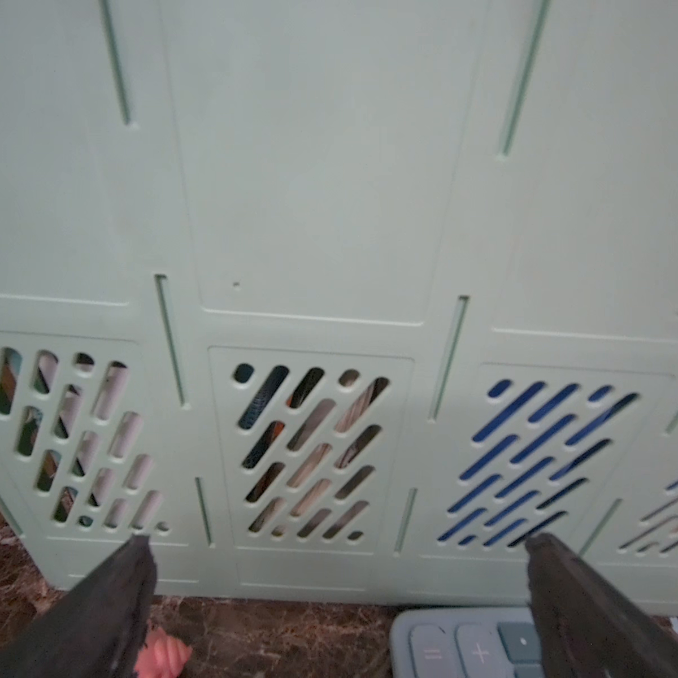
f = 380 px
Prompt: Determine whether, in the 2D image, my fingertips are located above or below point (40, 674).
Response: The fingertips appear above point (40, 674) in the 2D image.

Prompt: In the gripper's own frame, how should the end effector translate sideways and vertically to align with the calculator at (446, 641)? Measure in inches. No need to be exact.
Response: Go 2 inches right and 4 inches down.

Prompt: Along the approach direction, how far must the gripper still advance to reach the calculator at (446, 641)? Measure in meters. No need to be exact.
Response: It's 0.03 meters.

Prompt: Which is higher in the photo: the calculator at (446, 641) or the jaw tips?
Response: The jaw tips are higher in the photo.

